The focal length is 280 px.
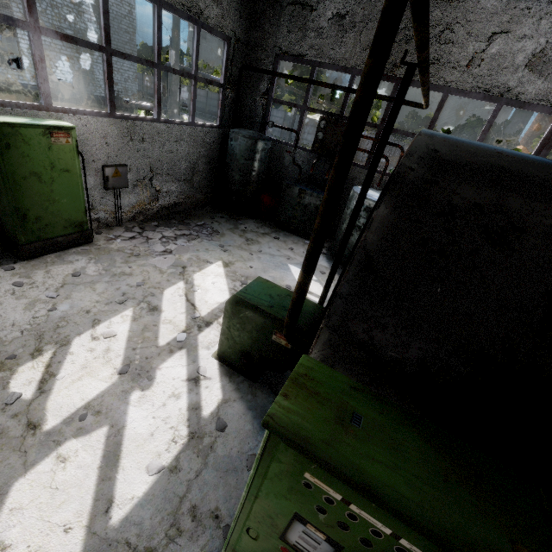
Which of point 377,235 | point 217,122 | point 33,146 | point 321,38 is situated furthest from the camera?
point 217,122

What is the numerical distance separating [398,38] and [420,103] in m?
1.96

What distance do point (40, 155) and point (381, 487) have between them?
22.3ft

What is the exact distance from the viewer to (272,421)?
1193 millimetres

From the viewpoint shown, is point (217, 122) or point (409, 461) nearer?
point (409, 461)

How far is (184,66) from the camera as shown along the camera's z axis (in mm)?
28922

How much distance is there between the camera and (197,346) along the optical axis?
4617mm

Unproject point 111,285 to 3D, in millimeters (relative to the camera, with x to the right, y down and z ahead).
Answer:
(-3232, 178, 5430)

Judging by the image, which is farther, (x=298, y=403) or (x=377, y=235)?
(x=377, y=235)

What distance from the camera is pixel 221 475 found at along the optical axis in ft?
10.2

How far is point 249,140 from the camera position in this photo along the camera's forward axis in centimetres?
889

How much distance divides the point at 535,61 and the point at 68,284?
444 inches

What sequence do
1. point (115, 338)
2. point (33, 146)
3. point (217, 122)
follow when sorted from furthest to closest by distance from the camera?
point (217, 122) → point (33, 146) → point (115, 338)

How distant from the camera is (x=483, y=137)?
738 cm

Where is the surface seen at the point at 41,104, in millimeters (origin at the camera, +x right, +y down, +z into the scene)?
(-4345, -3177, 5121)

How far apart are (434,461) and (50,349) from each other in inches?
189

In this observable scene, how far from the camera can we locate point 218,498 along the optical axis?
2.94 meters

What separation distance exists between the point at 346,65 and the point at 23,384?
33.8 feet

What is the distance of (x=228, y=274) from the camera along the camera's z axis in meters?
6.69

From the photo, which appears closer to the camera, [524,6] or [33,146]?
[33,146]

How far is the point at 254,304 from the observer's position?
375cm

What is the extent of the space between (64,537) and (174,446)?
1107 mm

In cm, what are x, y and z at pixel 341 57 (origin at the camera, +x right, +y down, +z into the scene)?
(191, -642, 810)
